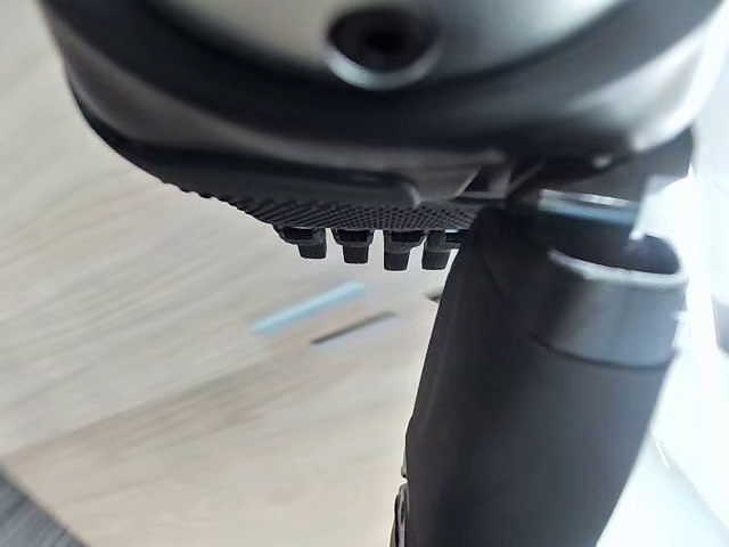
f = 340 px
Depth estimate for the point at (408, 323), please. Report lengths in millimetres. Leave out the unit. 375
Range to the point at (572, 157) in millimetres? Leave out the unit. 50
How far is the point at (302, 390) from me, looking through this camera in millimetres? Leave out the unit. 419
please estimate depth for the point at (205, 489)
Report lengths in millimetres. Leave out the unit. 490
